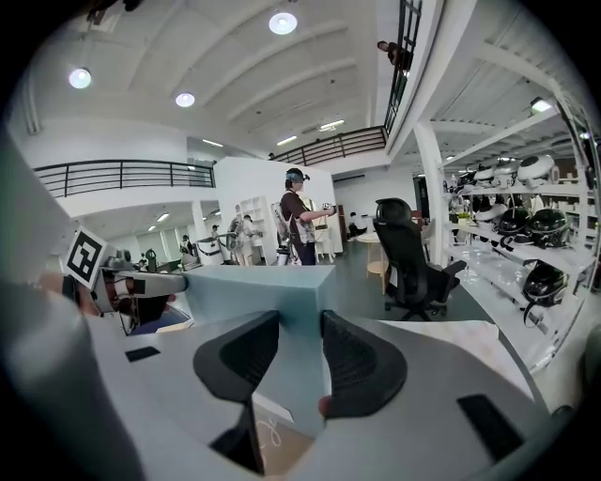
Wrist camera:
Give me the depth of pixel x=413, y=189. 4.33 m
Is pixel x=329, y=122 nearer the camera than the black office chair at x=405, y=254 is? Return a boolean. false
1 m — is pixel x=342, y=288 closer than that to the camera? Return a boolean. false
I wonder if pixel x=350, y=179 is further away from the camera than pixel x=197, y=232. Return a boolean. true
How far into the scene is pixel x=239, y=151, counting from the camera? 5.87 m
Estimate the real-world distance between pixel x=413, y=189 and the black office chair at x=405, y=254. 5.39 m
distance from camera to pixel x=200, y=162? 5.50 m
